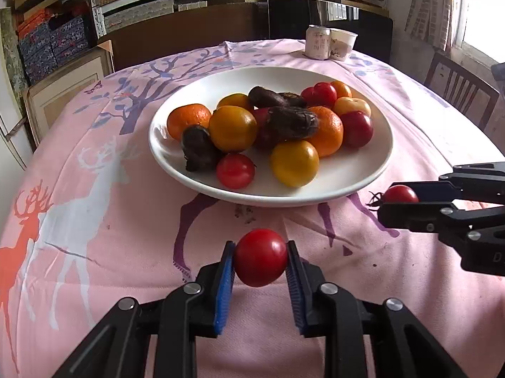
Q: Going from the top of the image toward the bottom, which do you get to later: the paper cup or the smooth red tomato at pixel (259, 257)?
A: The smooth red tomato
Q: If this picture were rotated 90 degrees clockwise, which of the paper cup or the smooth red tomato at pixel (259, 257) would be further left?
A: The smooth red tomato
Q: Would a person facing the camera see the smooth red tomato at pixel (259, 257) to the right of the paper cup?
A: Yes
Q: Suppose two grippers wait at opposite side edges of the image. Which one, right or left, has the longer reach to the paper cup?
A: Left
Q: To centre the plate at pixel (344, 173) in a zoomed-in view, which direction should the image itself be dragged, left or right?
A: Left
